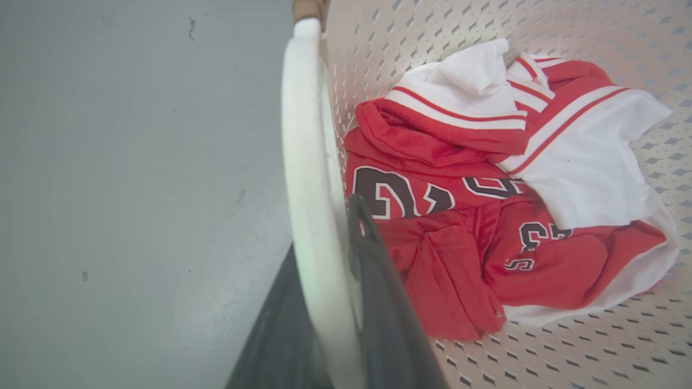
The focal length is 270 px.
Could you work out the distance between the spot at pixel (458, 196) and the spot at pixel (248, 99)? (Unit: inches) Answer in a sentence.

The actual distance between the spot at pixel (458, 196) and the spot at pixel (248, 99) is close to 8.1 inches.

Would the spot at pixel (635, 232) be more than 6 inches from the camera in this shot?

yes

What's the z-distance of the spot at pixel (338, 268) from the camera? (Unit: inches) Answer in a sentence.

In this image, the depth of the spot at pixel (338, 268) is roughly 2.5 inches.

